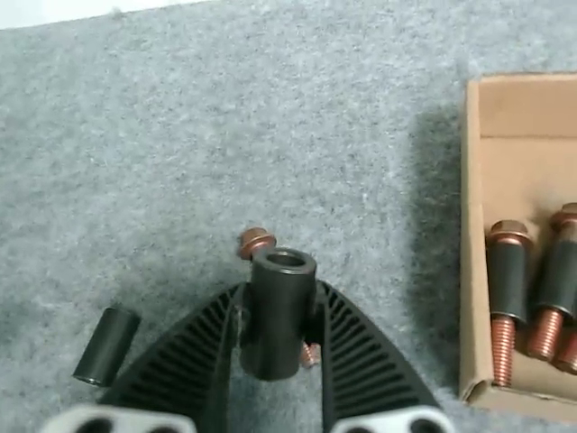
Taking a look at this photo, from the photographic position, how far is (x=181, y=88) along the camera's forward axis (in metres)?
0.315

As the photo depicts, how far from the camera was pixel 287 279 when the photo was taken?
10.7 cm

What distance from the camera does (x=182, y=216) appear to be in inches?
9.53

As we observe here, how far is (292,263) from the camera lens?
0.396 ft

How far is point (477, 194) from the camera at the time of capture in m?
0.171

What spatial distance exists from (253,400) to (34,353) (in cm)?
11.9

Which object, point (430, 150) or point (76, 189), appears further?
point (76, 189)

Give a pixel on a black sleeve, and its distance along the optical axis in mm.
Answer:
[279,329], 110 mm

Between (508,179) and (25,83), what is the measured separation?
1.290 feet

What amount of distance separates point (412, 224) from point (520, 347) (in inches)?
2.93

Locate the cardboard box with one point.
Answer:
(471, 225)

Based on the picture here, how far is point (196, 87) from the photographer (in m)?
0.314

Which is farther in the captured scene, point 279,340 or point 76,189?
point 76,189

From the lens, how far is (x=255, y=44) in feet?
1.094

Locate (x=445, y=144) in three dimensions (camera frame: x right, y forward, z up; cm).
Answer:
(8.6, 24.0, 4.2)

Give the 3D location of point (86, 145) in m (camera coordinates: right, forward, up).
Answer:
(-0.154, 0.295, 0.051)

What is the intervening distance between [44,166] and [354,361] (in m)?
0.287

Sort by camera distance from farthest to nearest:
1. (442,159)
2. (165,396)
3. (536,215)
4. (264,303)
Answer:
(442,159), (536,215), (264,303), (165,396)

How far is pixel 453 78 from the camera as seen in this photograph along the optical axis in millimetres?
271
